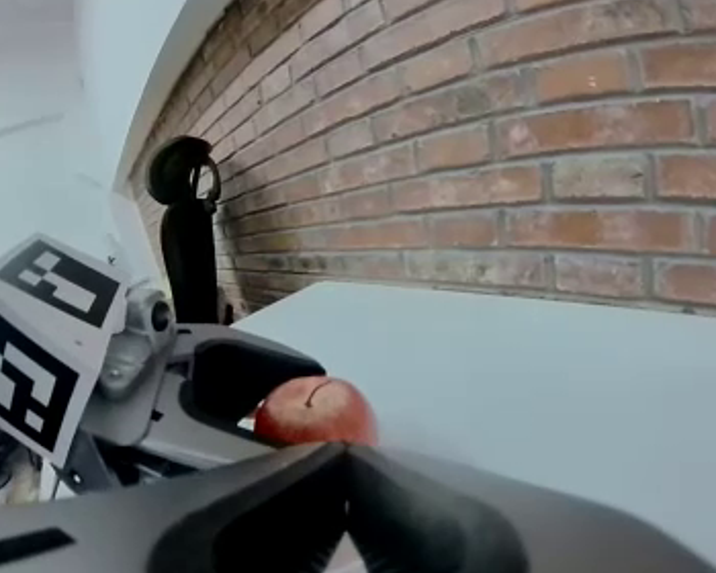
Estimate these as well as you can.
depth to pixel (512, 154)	13.7 inches
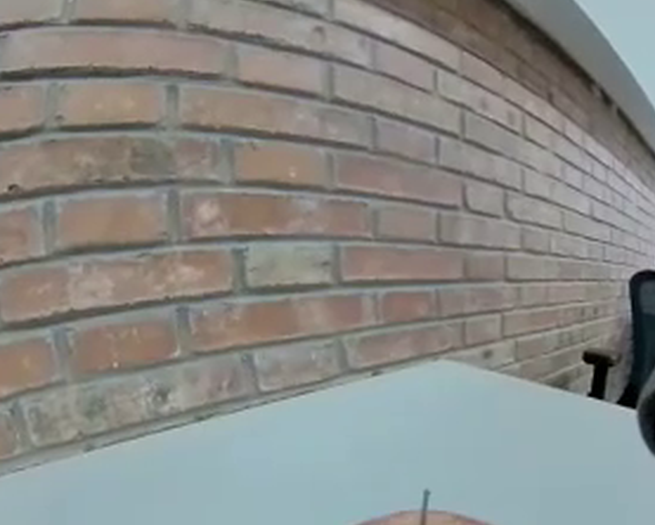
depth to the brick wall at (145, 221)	14.3 inches
